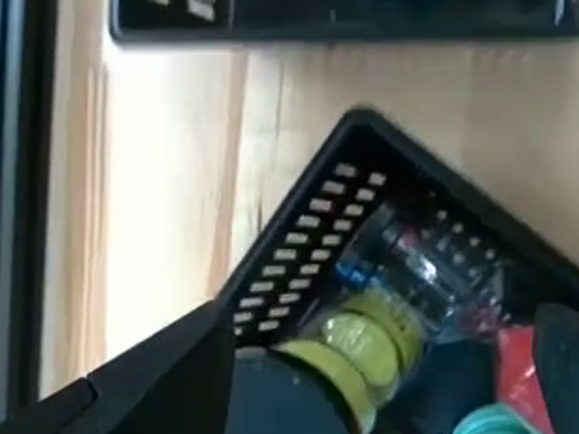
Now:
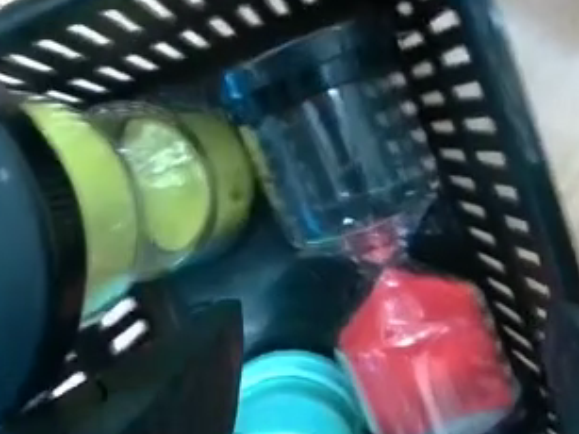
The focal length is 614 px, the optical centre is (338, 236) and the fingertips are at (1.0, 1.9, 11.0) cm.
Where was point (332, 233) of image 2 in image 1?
[446, 324]
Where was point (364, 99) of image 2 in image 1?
[422, 240]
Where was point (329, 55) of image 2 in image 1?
[383, 225]
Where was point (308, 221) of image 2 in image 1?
[428, 324]
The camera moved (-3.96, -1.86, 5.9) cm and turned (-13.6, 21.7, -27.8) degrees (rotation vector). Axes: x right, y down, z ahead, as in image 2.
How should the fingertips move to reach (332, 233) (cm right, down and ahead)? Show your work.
In image 1: (446, 324)
Lens distortion: small
Corrected for the turn = (446, 324) rotated by (13.6, -21.7, 27.8) degrees = (200, 165)
Parallax in x = 200 − 332 = -132 px
Pixels from centre = 200 − 338 = -138 px
Depth = (focal length × move right − pixels from centre × move ahead) / parallax = (614 × (-3.96) − (-138) × 5.9) / (-132) = (-2431.44 − (-814.2)) / (-132) = -1617.24 / (-132) = 12.3 cm
Right of the camera = (x − centre x) × depth / focal length = (332 − 338) × 12.3 / 614 = -0.1 cm
Down from the camera = (y − centre y) × depth / focal length = (233 − 236) × 12.3 / 614 = -0.1 cm
From the fingertips = (right, down, depth) − fingertips = (-0.1, -0.1, 12.3) − (1.0, 1.9, 11.0) = (-1.1, -2.0, 1.3) cm
Between the fingers? no
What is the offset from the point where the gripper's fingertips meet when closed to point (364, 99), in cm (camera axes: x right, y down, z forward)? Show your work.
In image 1: (422, 240)
Lens distortion: small
Corrected for the turn = (422, 240) rotated by (13.6, -21.7, 27.8) degrees = (218, 78)
Parallax in x = 218 − 364 = -146 px
Pixels from centre = 218 − 338 = -120 px
Depth = (focal length × move right − pixels from centre × move ahead) / parallax = (614 × (-3.96) − (-120) × 5.9) / (-146) = (-2431.44 − (-708)) / (-146) = -1723.44 / (-146) = 11.8 cm
Right of the camera = (x − centre x) × depth / focal length = (364 − 338) × 11.8 / 614 = 0.5 cm
Down from the camera = (y − centre y) × depth / focal length = (99 − 236) × 11.8 / 614 = -2.6 cm
From the fingertips = (right, down, depth) − fingertips = (0.5, -2.6, 11.8) − (1.0, 1.9, 11.0) = (-0.5, -4.5, 0.8) cm
Between the fingers? no
